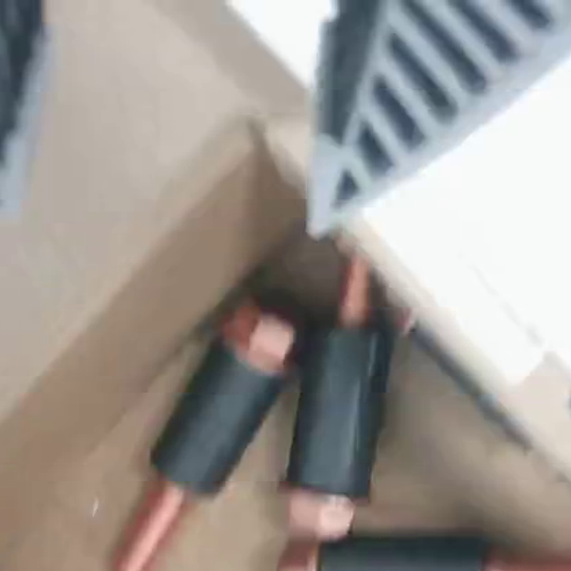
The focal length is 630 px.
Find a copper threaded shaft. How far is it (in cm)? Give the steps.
Position in the image: (166, 503)
Edges: (133, 525), (163, 542)
Size in pixels = sqrt((163 - 133)^2 + (542 - 525)^2) = 34 px
True size: about 1.1 cm
Distance from the camera = focal length * true size / size in pixels = 630 * 1.1 / 34 = 20.4 cm
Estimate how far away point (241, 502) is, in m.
0.21
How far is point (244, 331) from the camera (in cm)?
19.8
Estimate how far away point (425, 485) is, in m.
0.21
